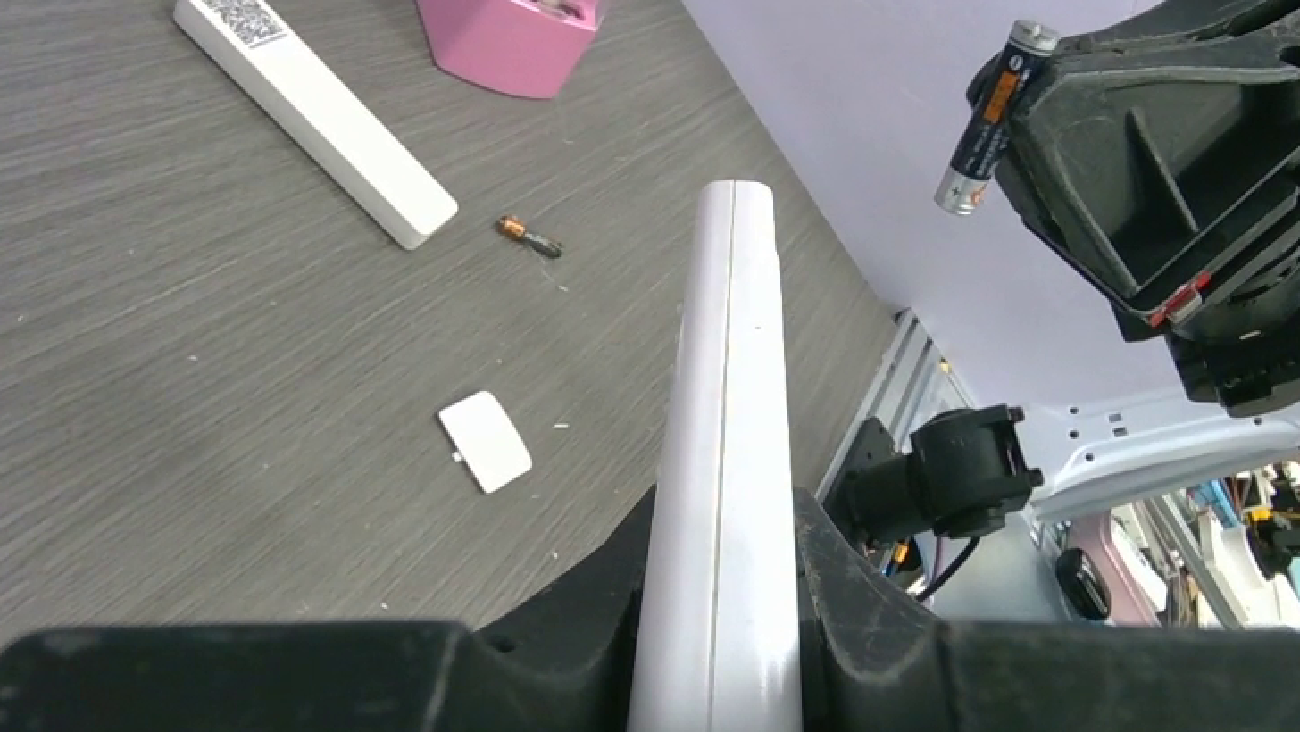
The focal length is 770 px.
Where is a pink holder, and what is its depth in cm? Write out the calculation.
Position in the image: (508, 20)
Edge pixels: (427, 34), (593, 34)
Apparent span = 593 - 427 = 166 px
Physical span ≈ 10.3 cm
Distance = focal length · physical span / apparent span = 770 · 10.3 / 166 = 47.8 cm
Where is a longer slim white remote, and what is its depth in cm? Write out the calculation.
Position in the image: (229, 20)
Edge pixels: (287, 133), (340, 80)
Apparent span = √((340 - 287)² + (133 - 80)²) = 75 px
Physical span ≈ 3.9 cm
Distance = focal length · physical span / apparent span = 770 · 3.9 / 75 = 40.0 cm
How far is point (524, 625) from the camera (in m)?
0.079
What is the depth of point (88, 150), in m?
0.319
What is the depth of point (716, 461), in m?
0.093
